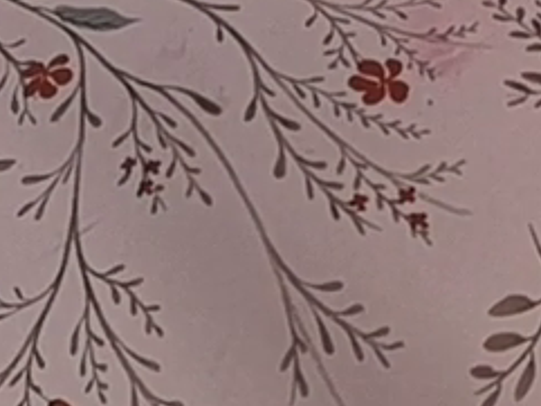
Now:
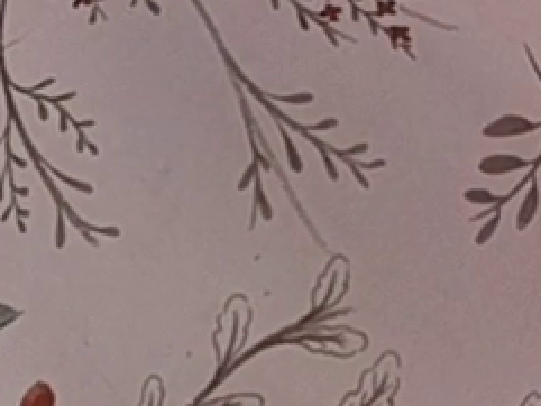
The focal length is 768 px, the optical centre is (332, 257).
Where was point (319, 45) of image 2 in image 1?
[349, 235]
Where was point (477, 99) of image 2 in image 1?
[484, 281]
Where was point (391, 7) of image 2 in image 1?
[411, 194]
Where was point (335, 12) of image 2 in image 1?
[362, 201]
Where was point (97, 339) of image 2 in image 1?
out of view
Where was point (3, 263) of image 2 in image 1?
out of view
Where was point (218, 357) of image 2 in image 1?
out of view
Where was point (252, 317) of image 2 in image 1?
out of view
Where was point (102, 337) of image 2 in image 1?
out of view
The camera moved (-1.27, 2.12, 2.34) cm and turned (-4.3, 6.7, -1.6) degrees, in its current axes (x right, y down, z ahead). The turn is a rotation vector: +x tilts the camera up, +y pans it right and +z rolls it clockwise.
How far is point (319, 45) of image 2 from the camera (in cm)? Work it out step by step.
In image 1: (349, 235)
Lens distortion: small
With the camera's turn undone = (349, 235) rotated by (4.3, -6.7, 1.6) degrees = (260, 176)
Shift in y = 176 − 45 = 131 px
Pixels from centre = 176 − 257 = -81 px
Depth = (focal length × move down − pixels from centre × move ahead) ÷ shift = (768 × 2.12 − (-81) × 2.34) ÷ 131 = (1628.16 − (-189.54)) ÷ 131 = 1817.7 ÷ 131 = 13.9 cm
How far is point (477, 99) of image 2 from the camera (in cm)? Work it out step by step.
In image 1: (484, 281)
Lens distortion: small
With the camera's turn undone = (484, 281) rotated by (4.3, -6.7, 1.6) degrees = (392, 226)
Shift in y = 226 − 99 = 127 px
Pixels from centre = 226 − 257 = -31 px
Depth = (focal length × move down − pixels from centre × move ahead) ÷ shift = (768 × 2.12 − (-31) × 2.34) ÷ 127 = (1628.16 − (-72.54)) ÷ 127 = 1700.7 ÷ 127 = 13.4 cm
